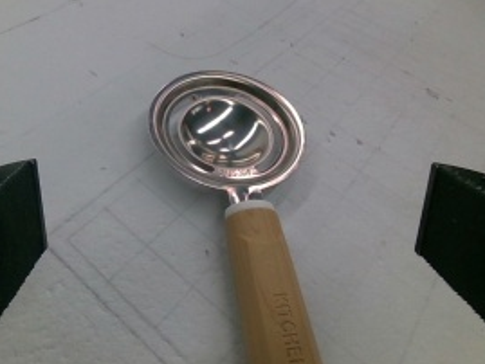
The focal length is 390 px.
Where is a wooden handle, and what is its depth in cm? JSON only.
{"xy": [282, 350], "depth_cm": 11.7}
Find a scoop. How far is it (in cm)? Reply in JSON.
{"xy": [226, 132], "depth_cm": 18.7}
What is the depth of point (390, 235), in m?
0.168
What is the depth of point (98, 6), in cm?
26.1
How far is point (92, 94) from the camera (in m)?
0.204
